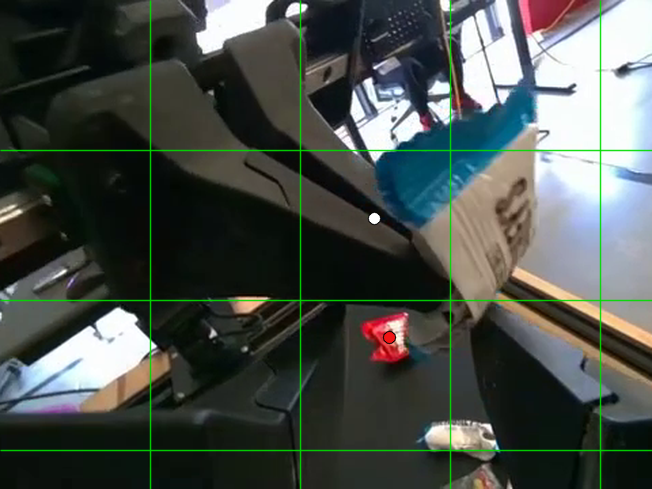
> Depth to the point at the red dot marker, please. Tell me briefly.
From the lens, the point at the red dot marker is about 54.2 cm away.
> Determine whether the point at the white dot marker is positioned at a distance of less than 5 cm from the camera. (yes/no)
No.
